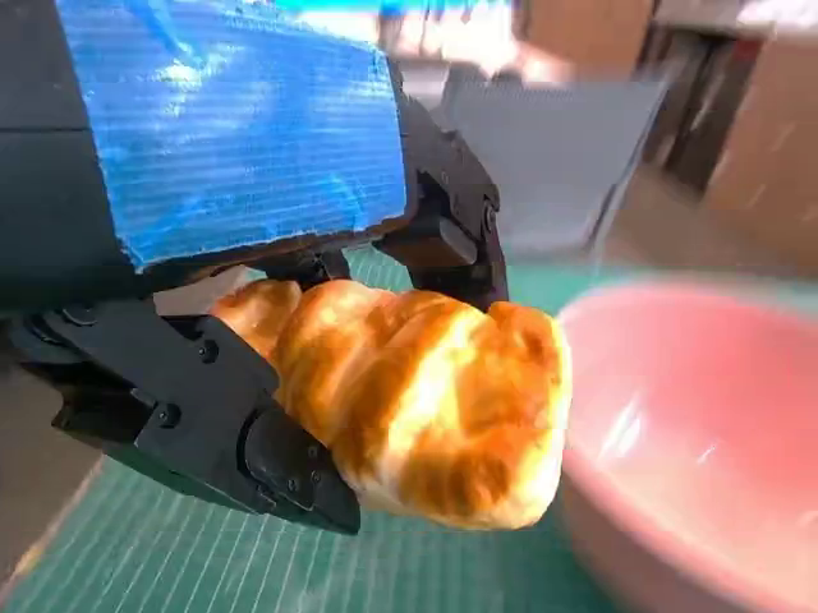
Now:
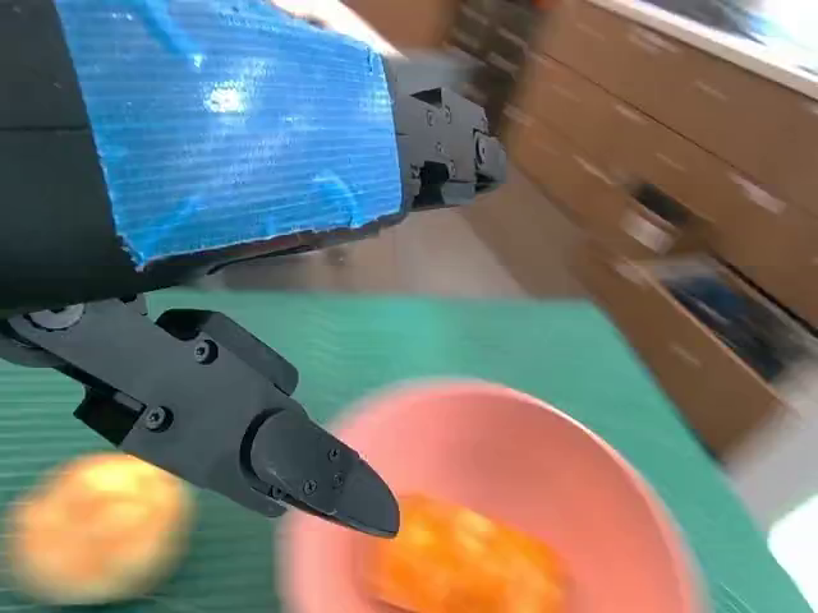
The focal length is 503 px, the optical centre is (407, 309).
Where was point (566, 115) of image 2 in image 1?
[755, 142]
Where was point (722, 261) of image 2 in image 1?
out of view
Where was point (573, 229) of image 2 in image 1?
[767, 265]
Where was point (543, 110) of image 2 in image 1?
[726, 141]
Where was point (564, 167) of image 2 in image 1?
[753, 199]
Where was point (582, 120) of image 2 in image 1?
[776, 145]
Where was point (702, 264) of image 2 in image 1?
out of view
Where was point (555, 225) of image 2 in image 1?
[743, 261]
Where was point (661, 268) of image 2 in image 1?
out of view
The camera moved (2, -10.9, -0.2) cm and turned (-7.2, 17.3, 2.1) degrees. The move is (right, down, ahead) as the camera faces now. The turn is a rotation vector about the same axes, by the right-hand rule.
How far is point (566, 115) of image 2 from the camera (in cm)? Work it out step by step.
In image 1: (755, 142)
Lens distortion: small
Corrected for the turn = (755, 142) rotated by (7.2, -17.3, -2.1) degrees = (568, 89)
Shift in y = 89 - 115 = -26 px
Pixels from centre = 89 - 309 = -220 px
Depth = (focal length × move down - pixels from centre × move ahead) / shift = (503 × (-10.9) - (-220) × (-0.2)) / (-26) = (-5482.7 - 44) / (-26) = -5526.7 / (-26) = 212.6 cm
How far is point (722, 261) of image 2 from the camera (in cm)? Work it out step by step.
In image 1: out of view, so can't triangulate
Depth ≈ 149.0 cm
